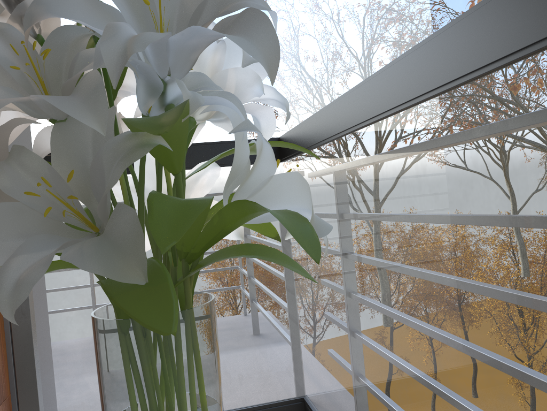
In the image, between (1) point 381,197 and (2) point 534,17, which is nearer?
(2) point 534,17

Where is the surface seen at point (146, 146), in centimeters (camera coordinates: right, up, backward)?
(-11, 5, -41)

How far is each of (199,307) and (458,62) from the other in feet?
1.61

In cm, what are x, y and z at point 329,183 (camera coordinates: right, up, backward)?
(39, 12, -324)

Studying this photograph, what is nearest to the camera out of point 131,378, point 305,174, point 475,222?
point 131,378

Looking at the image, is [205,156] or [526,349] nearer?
[205,156]

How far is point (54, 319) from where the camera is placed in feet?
11.5

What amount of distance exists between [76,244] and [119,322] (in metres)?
0.11

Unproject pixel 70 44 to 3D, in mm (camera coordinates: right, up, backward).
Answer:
(-201, 154, -469)

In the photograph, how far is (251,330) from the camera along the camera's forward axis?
7.08m

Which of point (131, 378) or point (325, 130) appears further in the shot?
point (325, 130)

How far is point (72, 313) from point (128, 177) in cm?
327

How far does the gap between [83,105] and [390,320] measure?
68.0ft

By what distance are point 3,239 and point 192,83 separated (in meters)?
0.25

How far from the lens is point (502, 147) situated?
1086 inches

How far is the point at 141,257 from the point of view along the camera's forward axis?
15.3 inches

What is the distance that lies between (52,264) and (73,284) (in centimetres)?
326

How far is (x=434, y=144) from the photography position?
460cm

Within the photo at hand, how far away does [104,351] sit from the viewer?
50 centimetres

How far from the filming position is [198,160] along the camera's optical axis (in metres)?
1.71

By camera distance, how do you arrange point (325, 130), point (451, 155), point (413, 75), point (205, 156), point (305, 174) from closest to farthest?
1. point (413, 75)
2. point (325, 130)
3. point (205, 156)
4. point (451, 155)
5. point (305, 174)

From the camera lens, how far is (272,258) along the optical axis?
516mm

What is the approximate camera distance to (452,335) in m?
4.26
